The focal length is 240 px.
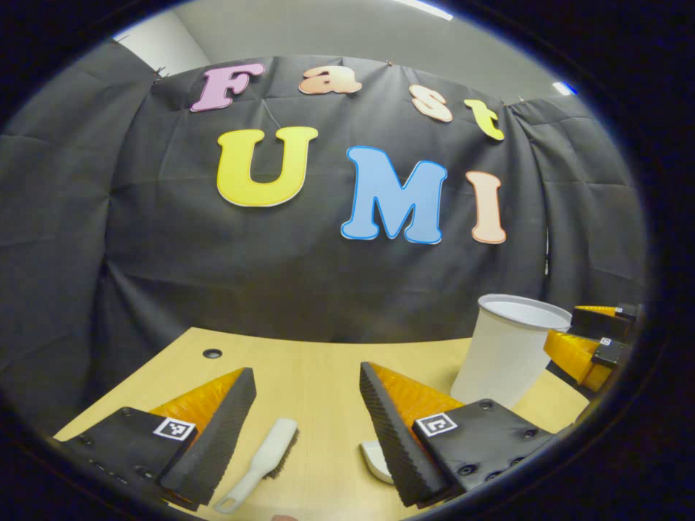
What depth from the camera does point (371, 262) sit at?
566 millimetres

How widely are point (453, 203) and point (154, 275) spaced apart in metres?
0.875

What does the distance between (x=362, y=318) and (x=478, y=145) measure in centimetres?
71.2

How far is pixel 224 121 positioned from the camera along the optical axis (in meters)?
0.480

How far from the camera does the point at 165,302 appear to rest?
502mm

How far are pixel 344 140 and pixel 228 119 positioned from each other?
0.344m

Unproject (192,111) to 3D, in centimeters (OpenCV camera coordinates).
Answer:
(-44.9, -54.7, 45.9)

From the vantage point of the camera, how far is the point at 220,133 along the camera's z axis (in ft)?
1.582

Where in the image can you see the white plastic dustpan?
[374,459]

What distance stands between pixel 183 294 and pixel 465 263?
78.8cm

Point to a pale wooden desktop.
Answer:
[312, 376]

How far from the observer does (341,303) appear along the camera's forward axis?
1.861 feet

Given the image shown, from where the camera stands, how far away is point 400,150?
548mm

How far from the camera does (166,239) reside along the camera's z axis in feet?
1.596

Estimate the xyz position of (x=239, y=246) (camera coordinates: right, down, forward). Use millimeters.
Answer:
(-262, -40, 518)

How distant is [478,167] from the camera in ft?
1.908
